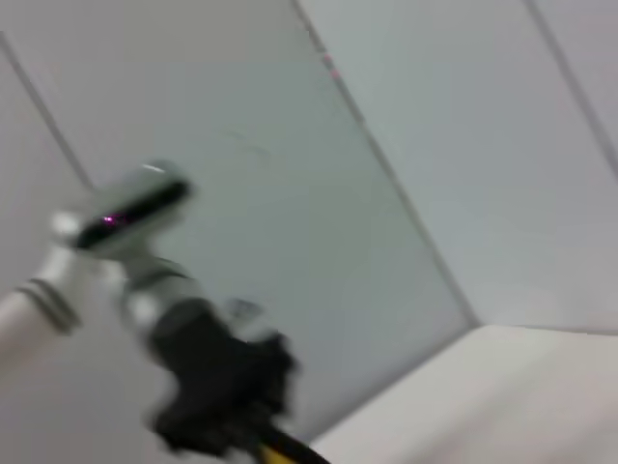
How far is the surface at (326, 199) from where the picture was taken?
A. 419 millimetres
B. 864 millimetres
B
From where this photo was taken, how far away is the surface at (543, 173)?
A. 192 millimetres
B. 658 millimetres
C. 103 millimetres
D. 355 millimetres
B
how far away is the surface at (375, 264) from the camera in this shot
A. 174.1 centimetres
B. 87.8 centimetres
B
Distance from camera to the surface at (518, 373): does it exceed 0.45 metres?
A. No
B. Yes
B
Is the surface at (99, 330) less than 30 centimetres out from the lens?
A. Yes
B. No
B
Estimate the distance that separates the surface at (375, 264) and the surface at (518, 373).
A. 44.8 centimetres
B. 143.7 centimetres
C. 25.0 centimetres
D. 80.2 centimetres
C
